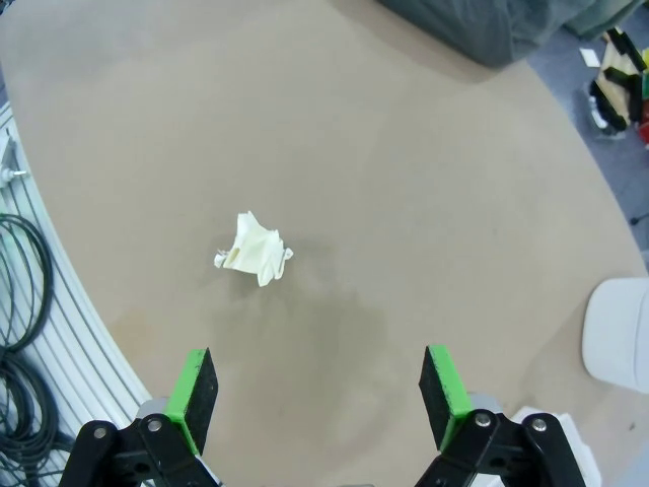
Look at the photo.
Not the pixel distance, the real one: how far is the spot at pixel (597, 440) from the spot at pixel (386, 76)? [cm]
roughly 54.8 cm
Estimate the distance from the camera to the spot at pixel (386, 76). [cm]
roughly 36.7 cm
Depth of the spot at pixel (624, 159) minus depth of the spot at pixel (482, 183)? [cm]
roughly 102.0 cm
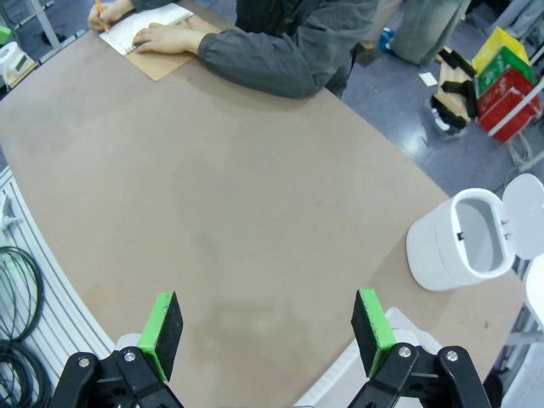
Not the pixel distance, the real one: how far is the spot at pixel (152, 37) from the spot at pixel (248, 53)? [cm]
roughly 24.3 cm
Estimate the distance from the camera to the spot at pixel (507, 278). [cm]
roughly 48.7 cm
